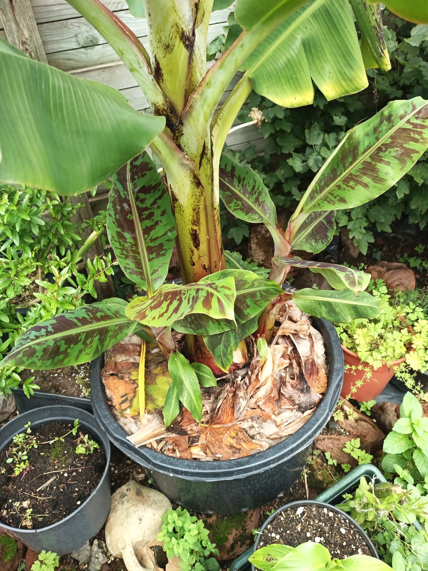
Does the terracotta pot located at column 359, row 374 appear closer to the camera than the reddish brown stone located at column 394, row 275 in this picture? yes
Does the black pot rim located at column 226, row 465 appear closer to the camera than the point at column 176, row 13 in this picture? no
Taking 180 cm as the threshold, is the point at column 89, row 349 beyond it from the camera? no
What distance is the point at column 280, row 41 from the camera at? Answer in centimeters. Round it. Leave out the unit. 69
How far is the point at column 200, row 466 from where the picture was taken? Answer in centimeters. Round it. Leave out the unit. 76
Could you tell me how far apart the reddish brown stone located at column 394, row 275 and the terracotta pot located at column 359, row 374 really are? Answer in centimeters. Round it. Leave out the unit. 36
